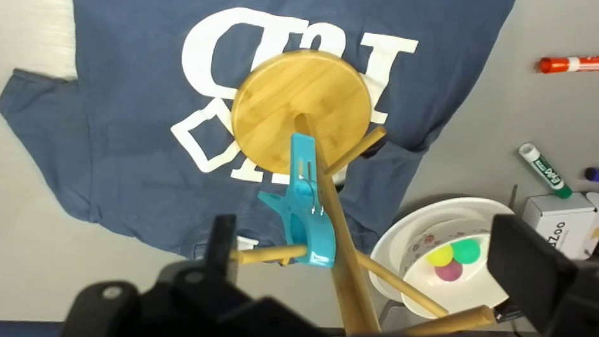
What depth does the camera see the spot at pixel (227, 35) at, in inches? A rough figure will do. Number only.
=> 19
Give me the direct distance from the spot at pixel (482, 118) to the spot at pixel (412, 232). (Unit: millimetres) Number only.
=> 192
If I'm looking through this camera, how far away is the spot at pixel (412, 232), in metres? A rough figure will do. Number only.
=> 0.69
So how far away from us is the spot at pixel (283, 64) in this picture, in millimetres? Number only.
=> 496
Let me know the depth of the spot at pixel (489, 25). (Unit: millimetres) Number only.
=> 519
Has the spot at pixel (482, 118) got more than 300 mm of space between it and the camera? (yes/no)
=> Yes
